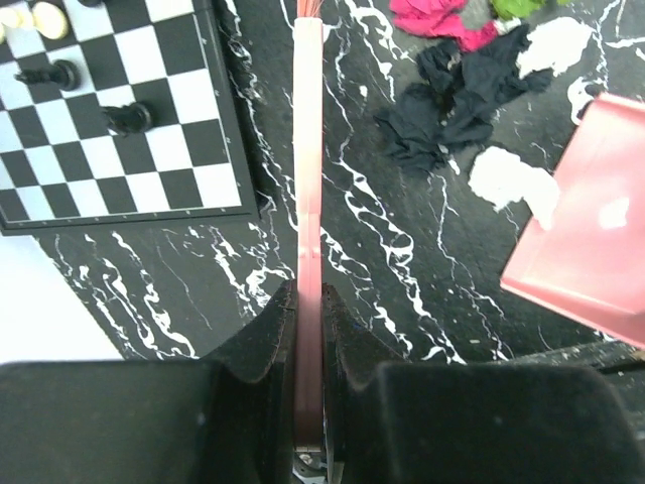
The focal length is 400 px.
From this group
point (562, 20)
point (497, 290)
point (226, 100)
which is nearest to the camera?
point (562, 20)

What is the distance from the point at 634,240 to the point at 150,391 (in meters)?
0.337

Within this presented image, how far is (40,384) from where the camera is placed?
1.28 inches

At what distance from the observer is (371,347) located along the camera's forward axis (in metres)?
0.086

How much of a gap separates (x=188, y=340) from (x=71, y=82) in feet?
0.918

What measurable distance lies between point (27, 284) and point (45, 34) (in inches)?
11.66

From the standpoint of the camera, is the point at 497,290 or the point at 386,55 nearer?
the point at 386,55

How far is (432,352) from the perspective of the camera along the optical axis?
36.3cm

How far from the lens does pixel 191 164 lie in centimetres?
32.6

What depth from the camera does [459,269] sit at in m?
0.321

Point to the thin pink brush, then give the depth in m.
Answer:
[308,151], 0.132 m

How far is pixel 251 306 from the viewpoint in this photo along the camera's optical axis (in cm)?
40.0

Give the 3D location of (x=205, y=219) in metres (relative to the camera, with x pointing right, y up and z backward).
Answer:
(-0.096, 0.023, -0.345)

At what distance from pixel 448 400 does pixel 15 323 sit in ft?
1.788

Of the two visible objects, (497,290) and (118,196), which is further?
(118,196)

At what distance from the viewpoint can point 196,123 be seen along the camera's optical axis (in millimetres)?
309

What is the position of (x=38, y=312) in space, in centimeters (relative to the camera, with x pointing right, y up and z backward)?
(-33.0, -8.0, -46.6)

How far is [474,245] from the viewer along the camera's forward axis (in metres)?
0.309

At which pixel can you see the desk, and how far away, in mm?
(383, 292), 350 mm

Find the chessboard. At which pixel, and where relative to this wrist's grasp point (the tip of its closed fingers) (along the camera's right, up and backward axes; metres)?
(148, 193), offset (-0.147, 0.065, -0.201)
